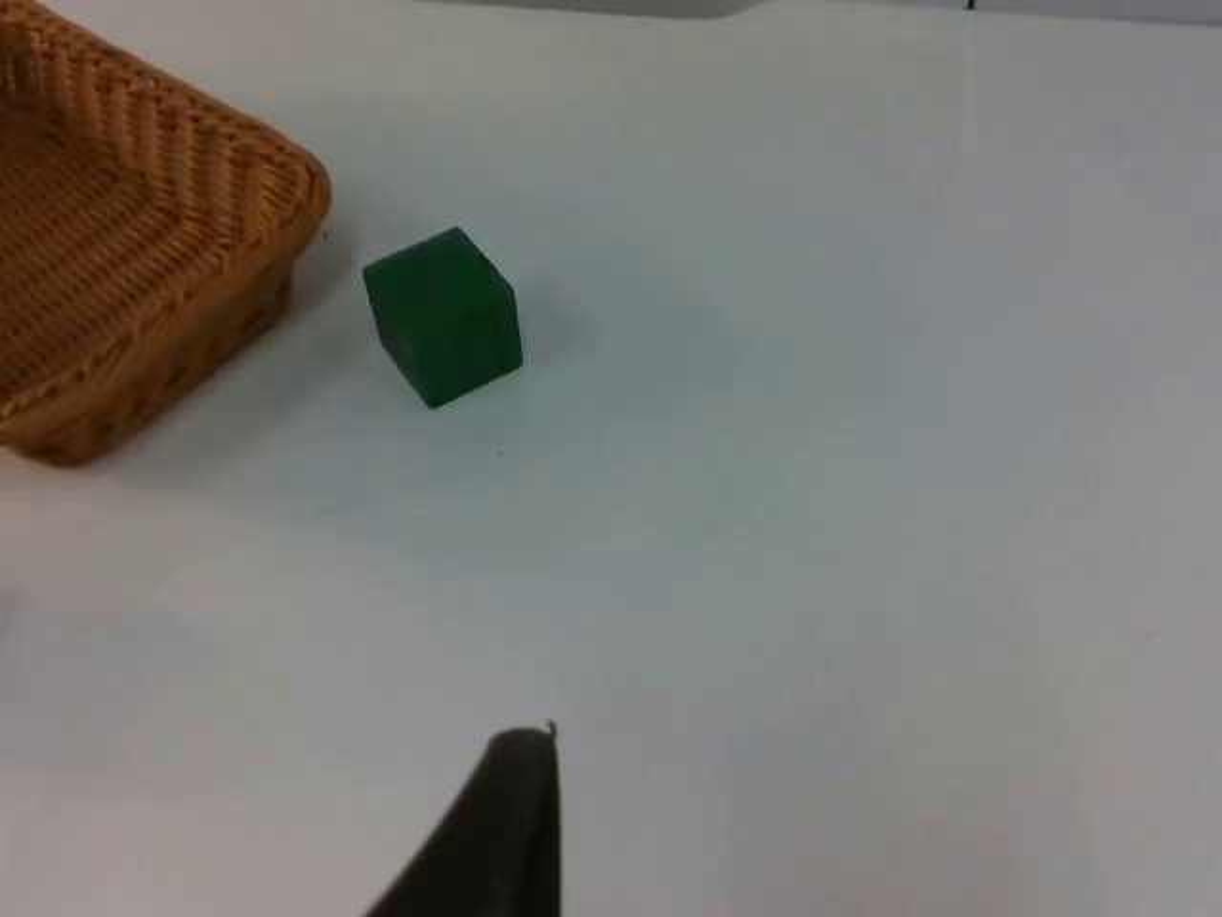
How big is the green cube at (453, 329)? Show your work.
True span ≈ 6.8 cm
Opposite edges: (411, 245), (482, 387)
Span in the image = √((482 − 411)² + (387 − 245)²) = 159 px
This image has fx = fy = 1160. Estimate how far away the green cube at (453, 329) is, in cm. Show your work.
Depth = focal length × true span ÷ span in the image = 1160 × 6.8 ÷ 159 = 49.6 cm
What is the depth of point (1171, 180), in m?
0.60
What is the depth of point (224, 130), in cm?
54.1
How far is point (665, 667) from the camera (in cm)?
44.1
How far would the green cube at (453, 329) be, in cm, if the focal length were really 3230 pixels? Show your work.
Depth = focal length × true span ÷ span in the image = 3230 × 6.8 ÷ 159 = 138.1 cm
